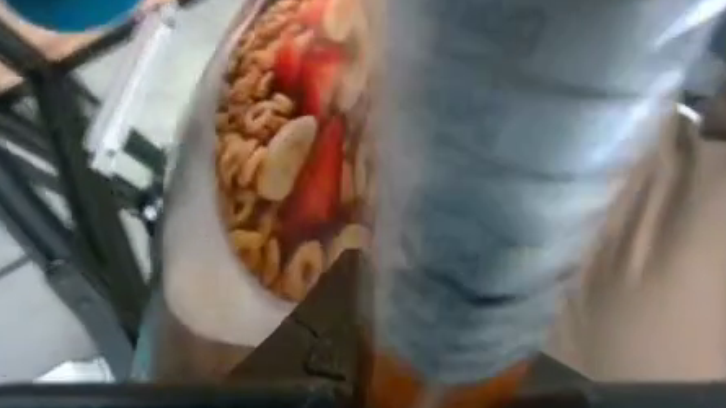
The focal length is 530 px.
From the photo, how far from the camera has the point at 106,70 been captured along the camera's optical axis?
431 millimetres

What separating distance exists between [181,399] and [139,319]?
0.311m

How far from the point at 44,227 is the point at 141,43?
18.6 cm

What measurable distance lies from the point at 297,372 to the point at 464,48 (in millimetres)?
39

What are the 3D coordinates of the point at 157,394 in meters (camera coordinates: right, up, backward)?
(-0.014, -0.013, -0.035)

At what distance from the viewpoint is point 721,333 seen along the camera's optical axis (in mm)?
549

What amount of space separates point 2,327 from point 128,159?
2.473 meters

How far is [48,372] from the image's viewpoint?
2953 millimetres

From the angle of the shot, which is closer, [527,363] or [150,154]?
[527,363]

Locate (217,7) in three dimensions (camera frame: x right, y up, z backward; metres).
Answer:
(-0.125, 0.168, -0.436)

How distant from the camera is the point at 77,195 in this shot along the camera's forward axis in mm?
339

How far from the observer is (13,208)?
265 millimetres

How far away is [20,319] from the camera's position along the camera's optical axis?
8.019 ft

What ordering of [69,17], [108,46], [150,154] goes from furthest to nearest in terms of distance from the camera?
[150,154] → [108,46] → [69,17]

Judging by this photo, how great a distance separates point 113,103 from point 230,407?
1.316 ft

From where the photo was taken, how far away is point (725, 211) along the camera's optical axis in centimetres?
60.6

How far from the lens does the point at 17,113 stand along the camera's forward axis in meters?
0.408

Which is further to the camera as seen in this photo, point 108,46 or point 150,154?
point 150,154

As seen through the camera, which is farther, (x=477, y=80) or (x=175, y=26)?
(x=175, y=26)

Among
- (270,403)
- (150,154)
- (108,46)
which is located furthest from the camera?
(150,154)

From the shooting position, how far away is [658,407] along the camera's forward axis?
0.122ft

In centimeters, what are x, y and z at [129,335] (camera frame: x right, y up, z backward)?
(-13.5, -7.6, -30.0)
